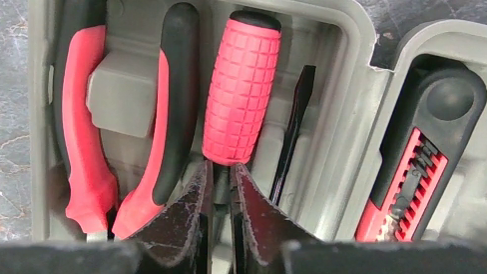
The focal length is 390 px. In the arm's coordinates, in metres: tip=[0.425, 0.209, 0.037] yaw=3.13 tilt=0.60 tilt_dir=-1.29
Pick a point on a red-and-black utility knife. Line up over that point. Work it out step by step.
Red-and-black utility knife: at (440, 106)
Where the gripper would land: (232, 148)
Offset right in the picture ≈ 0.075 m
Offset up in the picture ≈ 0.028 m
Picture right, in the arm's axes = (cos(yaw), sin(yaw)) = (cos(3.13), sin(3.13)) = (-1.000, 0.012)
Picture up, in the arm's axes = (-sin(yaw), cos(yaw)) = (-0.012, -1.000)
Move = offset right × picture right + offset up × picture up = 0.075 × (-1.000, 0.012) + 0.028 × (-0.012, -1.000) = (-0.075, -0.027) m
Target = tip + move = (0.425, 0.209) + (-0.075, -0.027) = (0.350, 0.182) m
Length of the move = √((-0.075)² + (-0.027)²) = 0.080 m
Lined up before moving (within 0.02 m)? 0.080 ≥ 0.02, so no
